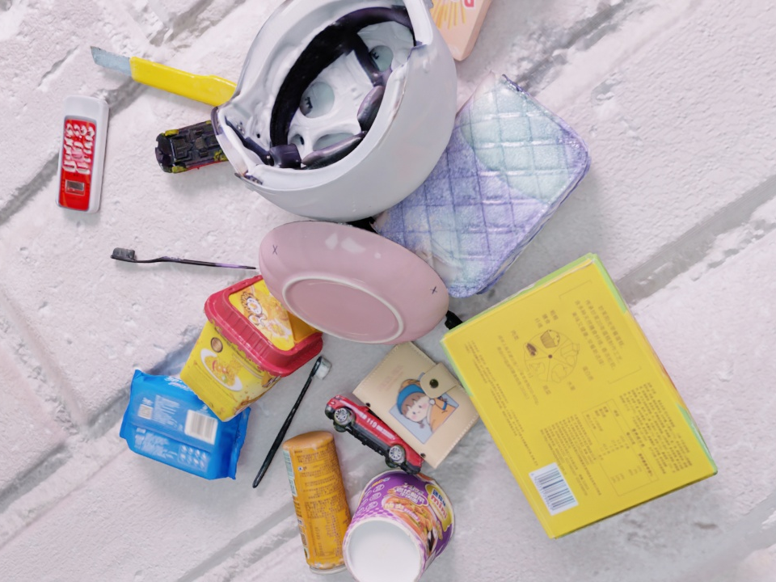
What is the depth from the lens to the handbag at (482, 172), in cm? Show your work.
Opposite edges: (549, 109), (424, 260)
Real size across the view ≈ 18.8 cm
Size in pixels = √((549 − 424)² + (260 − 109)²) = 196 px
Focal length ≈ 740 px
Depth = focal length × real size ÷ size in pixels = 740 × 18.8 ÷ 196 = 71.0 cm
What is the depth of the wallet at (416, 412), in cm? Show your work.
Opposite edges: (377, 364), (459, 441)
Real size across the view ≈ 11.7 cm
Size in pixels = √((459 − 377)² + (441 − 364)²) = 112 px
Depth = focal length × real size ÷ size in pixels = 740 × 11.7 ÷ 112 = 77.3 cm
